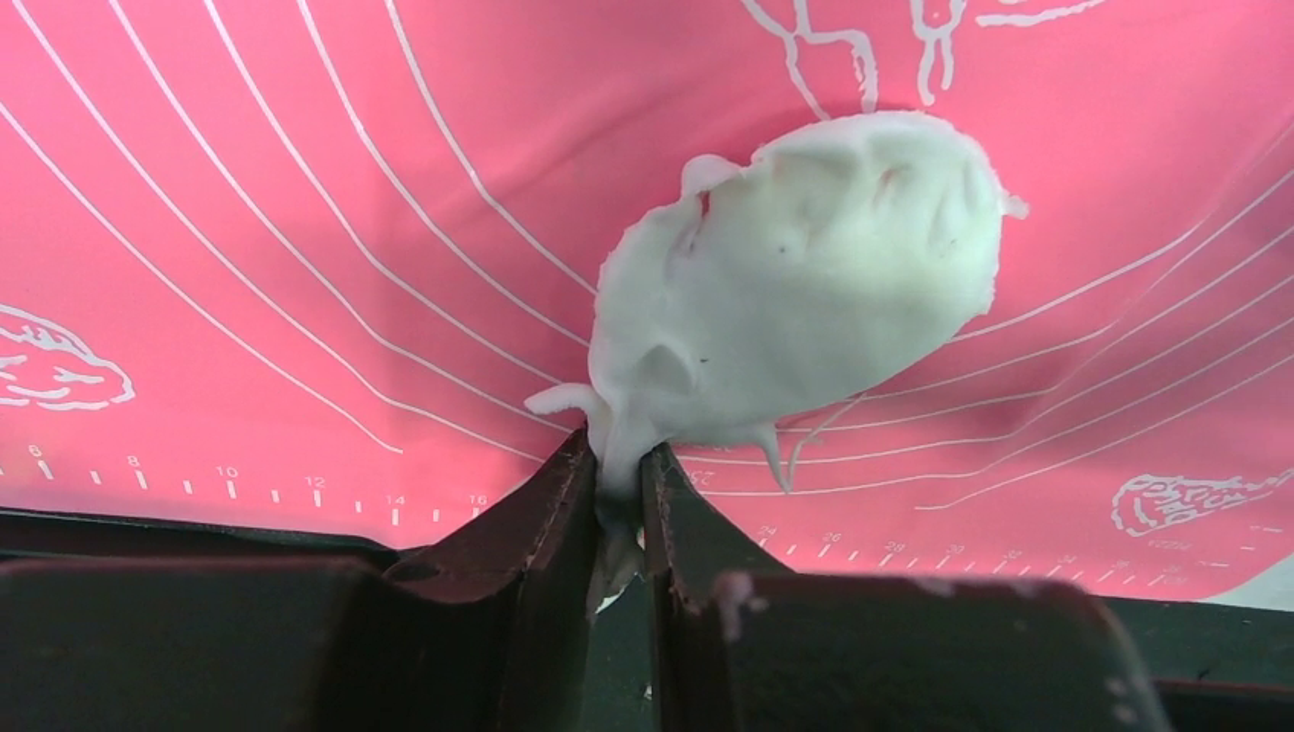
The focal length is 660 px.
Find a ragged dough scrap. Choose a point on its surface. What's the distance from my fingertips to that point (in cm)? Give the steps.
Where the fingertips would meet: pixel (620, 449), depth ≈ 14.9 cm
Ragged dough scrap: pixel (788, 282), depth ≈ 11.2 cm
Ahead = object depth - fingertip depth = 11.2 - 14.9 = -3.7 cm
Right of the fingertips ≈ 3.0 cm
Down from the fingertips ≈ -3.2 cm
Total distance = √(ahead² + right² + down²) = √((-3.7)² + 3.0² + (-3.2)²) = 5.7 cm
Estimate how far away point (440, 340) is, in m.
0.128
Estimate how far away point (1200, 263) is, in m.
0.124
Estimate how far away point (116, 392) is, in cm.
13.3
